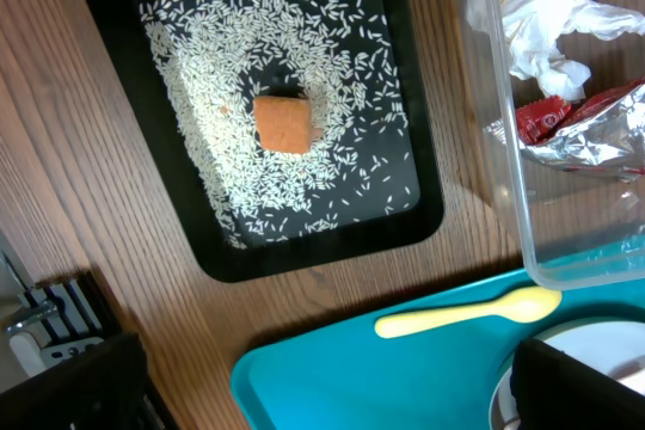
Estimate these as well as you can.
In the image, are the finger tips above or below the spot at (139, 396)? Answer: above
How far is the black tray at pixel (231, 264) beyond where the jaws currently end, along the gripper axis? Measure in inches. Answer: 7.7 in
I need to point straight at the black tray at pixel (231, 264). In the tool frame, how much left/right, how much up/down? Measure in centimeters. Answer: 8.0 cm to the left, 10.2 cm down
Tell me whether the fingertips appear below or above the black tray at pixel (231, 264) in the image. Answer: below
